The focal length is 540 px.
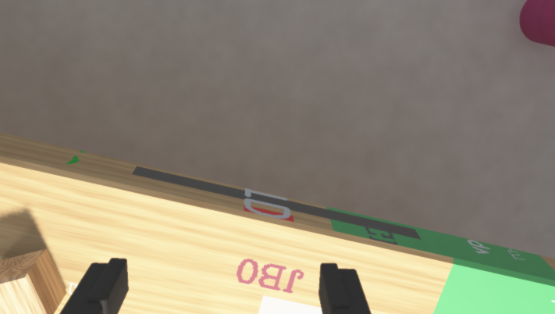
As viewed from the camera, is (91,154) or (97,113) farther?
(97,113)

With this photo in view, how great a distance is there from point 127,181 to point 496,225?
0.968m

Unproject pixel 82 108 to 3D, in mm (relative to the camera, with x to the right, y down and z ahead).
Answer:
(-350, -86, 956)

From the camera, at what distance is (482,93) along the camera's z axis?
97.1cm

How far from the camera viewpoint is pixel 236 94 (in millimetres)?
957

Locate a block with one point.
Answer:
(22, 290)

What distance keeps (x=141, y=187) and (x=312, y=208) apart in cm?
7.9

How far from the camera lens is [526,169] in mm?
1020

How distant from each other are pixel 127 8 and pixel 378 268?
0.790 meters

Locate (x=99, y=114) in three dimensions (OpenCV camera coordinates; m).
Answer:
(-0.321, -0.077, 0.960)

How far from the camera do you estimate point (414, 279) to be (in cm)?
23.9

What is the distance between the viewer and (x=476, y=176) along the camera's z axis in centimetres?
102.1

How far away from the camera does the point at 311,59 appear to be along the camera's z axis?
94.2cm

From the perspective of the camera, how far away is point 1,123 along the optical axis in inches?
37.75

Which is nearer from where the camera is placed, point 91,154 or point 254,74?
point 91,154

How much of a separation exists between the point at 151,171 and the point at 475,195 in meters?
0.904

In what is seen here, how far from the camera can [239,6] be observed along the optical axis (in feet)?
2.985
